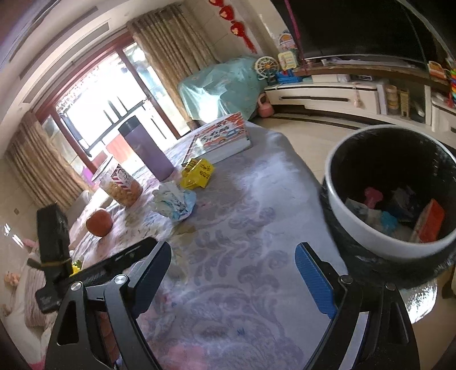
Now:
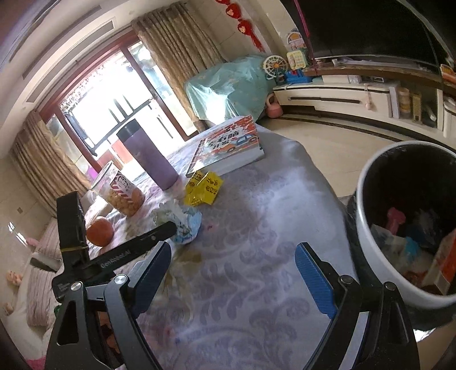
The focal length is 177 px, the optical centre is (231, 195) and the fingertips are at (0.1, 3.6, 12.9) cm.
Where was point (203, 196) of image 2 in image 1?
[198, 179]
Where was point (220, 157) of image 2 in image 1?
[212, 148]
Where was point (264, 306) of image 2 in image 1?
[249, 262]
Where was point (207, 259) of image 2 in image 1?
[200, 229]
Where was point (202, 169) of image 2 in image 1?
[196, 158]
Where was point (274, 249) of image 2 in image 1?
[257, 215]
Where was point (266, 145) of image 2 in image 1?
[253, 137]
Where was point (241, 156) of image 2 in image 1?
[230, 146]
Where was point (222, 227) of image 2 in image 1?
[213, 204]
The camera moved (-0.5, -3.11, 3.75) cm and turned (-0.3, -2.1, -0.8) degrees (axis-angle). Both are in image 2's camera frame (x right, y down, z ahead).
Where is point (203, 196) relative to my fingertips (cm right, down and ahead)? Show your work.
Same point in image 1: (198, 179)
Lens distortion: small
With the camera's turn undone = (198, 179) rotated by (0.3, 2.1, 0.8) degrees = (205, 178)
Parallax in y = 178 - 196 = -18 px
Pixels from centre = 178 - 195 = -17 px
Depth = (focal length * move down - pixels from centre * move ahead) / parallax = (177 * (-3.11) - (-17) * 3.75) / (-18) = (-550.47 - (-63.75)) / (-18) = -486.72 / (-18) = 27.0 cm
Right of the camera = (x - centre x) * depth / focal length = (203 - 231) * 27.0 / 177 = -4.3 cm
Down from the camera = (y - centre y) * depth / focal length = (196 - 195) * 27.0 / 177 = 0.2 cm
Offset = (right, down, depth) - fingertips = (-4.3, 0.2, 27.0) - (0.1, 3.6, 12.9) = (-4.4, -3.4, 14.1) cm
Would closing now pinch that exact spot? no
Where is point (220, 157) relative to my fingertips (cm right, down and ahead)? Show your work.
Same point in image 1: (212, 148)
Lens distortion: too large to triangulate
Depth ~ 32.7 cm
Right of the camera ~ -2.0 cm
Down from the camera ~ -7.3 cm
Offset = (right, down, depth) - fingertips = (-2.0, -7.3, 32.7) - (0.1, 3.6, 12.9) = (-2.1, -10.9, 19.8) cm
Would closing now pinch that exact spot? no
